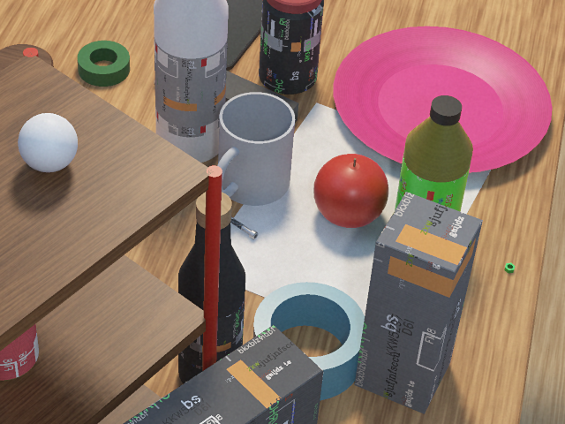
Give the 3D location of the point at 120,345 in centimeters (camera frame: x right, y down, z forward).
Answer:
(-13.1, 10.8, 112.7)

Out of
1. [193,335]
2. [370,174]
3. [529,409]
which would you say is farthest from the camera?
[529,409]

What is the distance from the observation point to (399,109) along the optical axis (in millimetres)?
1607

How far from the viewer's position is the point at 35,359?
1.103 m

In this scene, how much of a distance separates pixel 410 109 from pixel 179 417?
2.211 ft

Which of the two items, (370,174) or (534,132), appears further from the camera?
(534,132)

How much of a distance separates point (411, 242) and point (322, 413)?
21.7 centimetres

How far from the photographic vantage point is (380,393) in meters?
1.327

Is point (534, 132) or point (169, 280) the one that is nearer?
point (169, 280)

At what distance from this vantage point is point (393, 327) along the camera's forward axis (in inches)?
49.36

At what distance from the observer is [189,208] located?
148.8 centimetres

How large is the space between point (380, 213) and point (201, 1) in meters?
0.288

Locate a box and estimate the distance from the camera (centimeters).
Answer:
(416, 300), 121.6 centimeters

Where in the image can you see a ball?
[48, 142]

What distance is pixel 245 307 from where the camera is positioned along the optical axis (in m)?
1.398

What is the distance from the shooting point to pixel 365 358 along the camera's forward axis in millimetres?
1302

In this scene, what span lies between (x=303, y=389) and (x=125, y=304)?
0.182 m

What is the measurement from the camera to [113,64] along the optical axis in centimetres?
161.2

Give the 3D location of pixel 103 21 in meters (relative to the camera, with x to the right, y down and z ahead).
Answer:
(-0.217, -0.231, 1.695)
